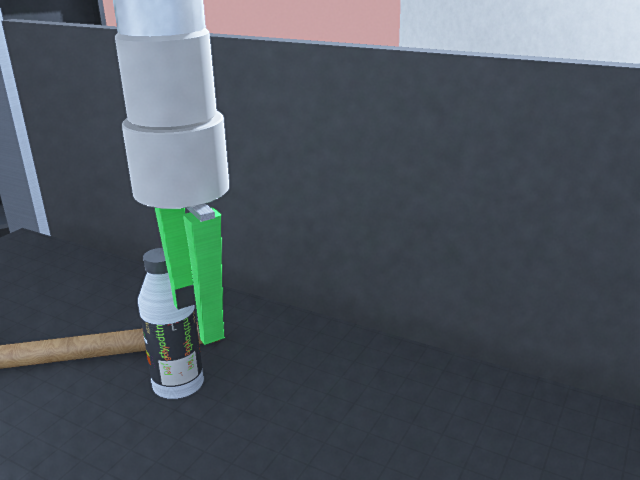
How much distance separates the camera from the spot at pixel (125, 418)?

0.625m

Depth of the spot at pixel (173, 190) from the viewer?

0.456m

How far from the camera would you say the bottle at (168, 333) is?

0.615m

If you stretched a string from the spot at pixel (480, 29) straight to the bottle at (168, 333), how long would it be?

4.428m

